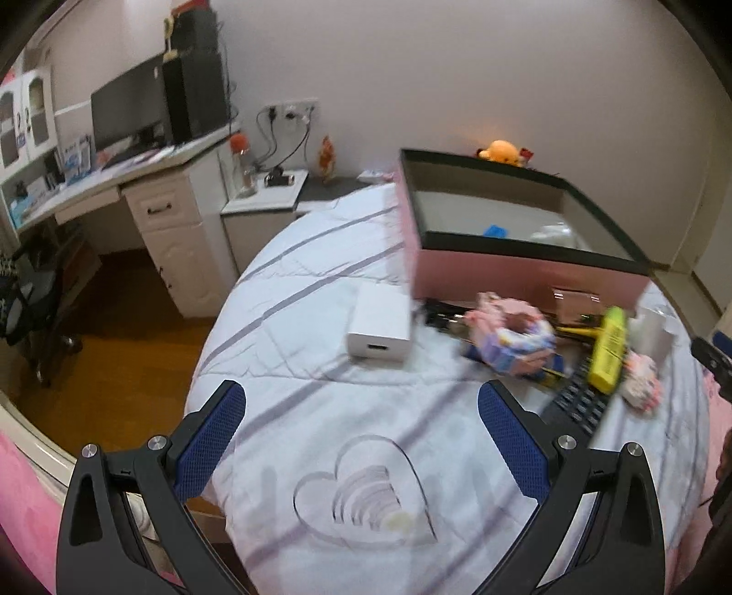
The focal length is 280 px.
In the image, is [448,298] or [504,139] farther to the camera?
[504,139]

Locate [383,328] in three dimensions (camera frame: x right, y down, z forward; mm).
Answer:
(15, 17, 170)

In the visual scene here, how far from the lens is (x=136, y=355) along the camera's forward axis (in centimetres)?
98.9

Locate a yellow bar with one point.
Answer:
[609, 348]

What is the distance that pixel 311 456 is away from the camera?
5.08 inches

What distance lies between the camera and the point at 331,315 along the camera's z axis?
0.202m

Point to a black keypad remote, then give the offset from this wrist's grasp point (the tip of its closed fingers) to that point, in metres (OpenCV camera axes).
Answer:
(579, 403), offset (0.142, 0.031, 0.000)

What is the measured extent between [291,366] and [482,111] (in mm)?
1392

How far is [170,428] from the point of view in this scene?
0.779 metres

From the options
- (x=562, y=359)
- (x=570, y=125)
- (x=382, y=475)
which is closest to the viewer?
(x=382, y=475)

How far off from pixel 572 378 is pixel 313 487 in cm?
17.5

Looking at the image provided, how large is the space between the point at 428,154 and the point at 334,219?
0.559 feet

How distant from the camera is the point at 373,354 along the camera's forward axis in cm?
17.4

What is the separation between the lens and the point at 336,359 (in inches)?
6.89

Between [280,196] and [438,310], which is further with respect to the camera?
[280,196]

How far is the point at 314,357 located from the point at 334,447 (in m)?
0.061

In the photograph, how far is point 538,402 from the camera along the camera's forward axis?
14.8 cm

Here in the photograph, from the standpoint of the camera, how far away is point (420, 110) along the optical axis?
1.029m

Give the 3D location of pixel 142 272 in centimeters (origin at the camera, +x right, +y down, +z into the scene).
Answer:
(-138.7, -18.3, 141.5)
